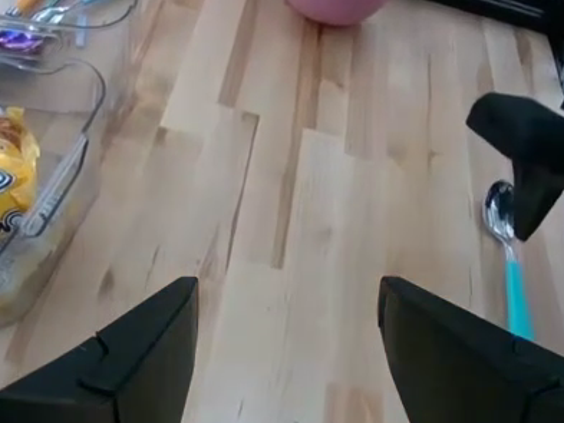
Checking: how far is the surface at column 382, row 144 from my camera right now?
approximately 472mm
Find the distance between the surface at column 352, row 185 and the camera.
approximately 435mm
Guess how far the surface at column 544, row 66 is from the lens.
approximately 619mm
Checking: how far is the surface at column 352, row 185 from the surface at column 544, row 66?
approximately 368mm
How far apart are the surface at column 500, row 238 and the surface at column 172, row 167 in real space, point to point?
approximately 308mm
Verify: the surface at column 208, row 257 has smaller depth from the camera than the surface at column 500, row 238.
yes
